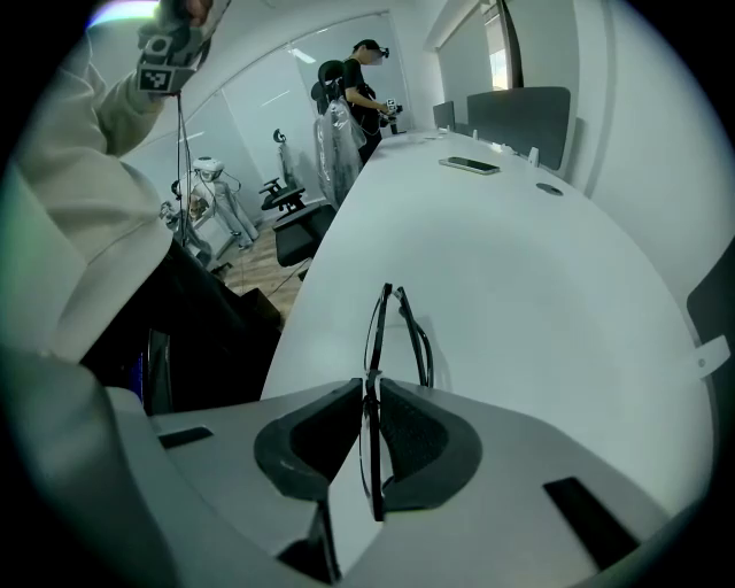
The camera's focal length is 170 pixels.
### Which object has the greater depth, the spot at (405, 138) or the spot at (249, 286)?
the spot at (249, 286)

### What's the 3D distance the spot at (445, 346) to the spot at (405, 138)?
53.8 inches

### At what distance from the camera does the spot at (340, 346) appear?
5.9 inches

